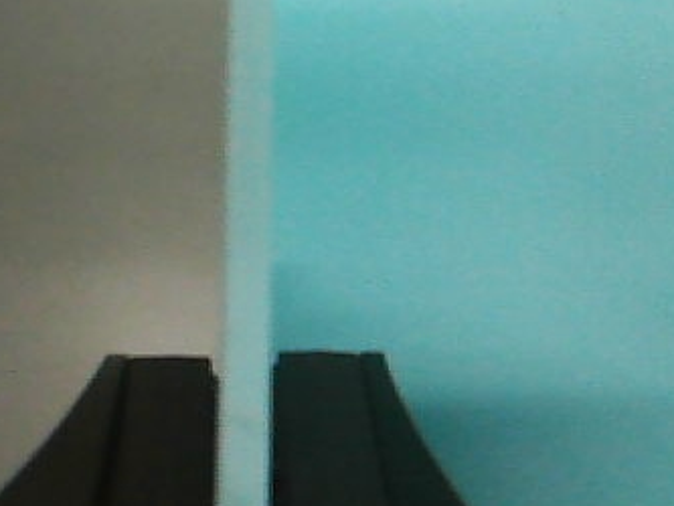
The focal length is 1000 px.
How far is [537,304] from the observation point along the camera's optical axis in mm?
195

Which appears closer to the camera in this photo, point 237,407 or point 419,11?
point 237,407

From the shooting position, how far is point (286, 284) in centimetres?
20.9

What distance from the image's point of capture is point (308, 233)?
0.210 meters

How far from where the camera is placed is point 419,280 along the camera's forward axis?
0.639ft

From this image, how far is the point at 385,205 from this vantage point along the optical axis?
200 millimetres

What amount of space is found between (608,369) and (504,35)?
7.3 centimetres

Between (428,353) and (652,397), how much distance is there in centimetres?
3.9

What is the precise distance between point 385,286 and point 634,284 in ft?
0.150

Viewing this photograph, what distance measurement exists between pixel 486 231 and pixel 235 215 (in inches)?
4.21

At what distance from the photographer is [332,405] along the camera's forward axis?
0.312 feet

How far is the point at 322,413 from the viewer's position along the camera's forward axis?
0.094 meters

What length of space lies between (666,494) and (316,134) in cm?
9.7

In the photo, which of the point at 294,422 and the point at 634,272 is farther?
the point at 634,272

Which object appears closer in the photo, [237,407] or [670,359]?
[237,407]

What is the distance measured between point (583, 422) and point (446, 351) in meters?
0.026

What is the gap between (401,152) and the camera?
0.203 metres

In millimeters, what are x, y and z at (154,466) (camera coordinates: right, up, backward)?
(-15, -18, -87)

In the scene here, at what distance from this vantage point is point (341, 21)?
0.237 m

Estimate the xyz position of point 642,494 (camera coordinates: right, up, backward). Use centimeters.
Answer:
(5.2, -4.1, -18.8)

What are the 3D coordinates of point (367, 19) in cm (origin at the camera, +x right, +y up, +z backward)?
(0.7, 5.4, -23.1)
